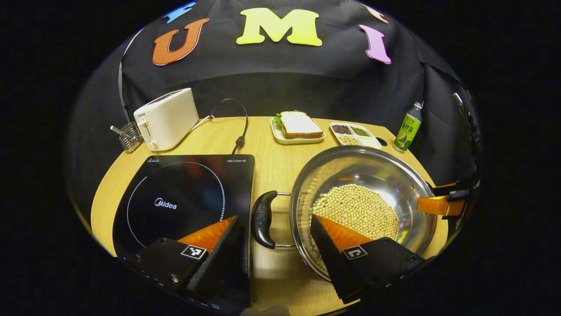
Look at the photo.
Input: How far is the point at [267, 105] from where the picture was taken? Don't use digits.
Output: Fifty-three centimetres
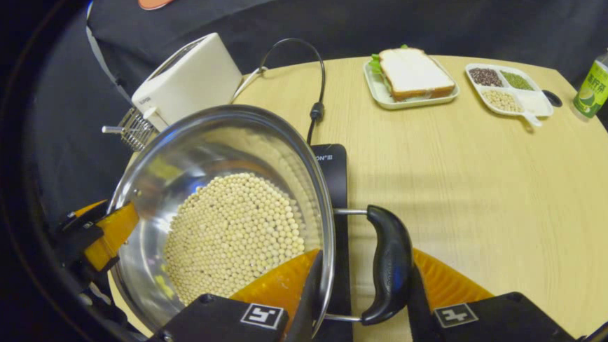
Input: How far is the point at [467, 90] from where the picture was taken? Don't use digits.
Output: Thirty centimetres
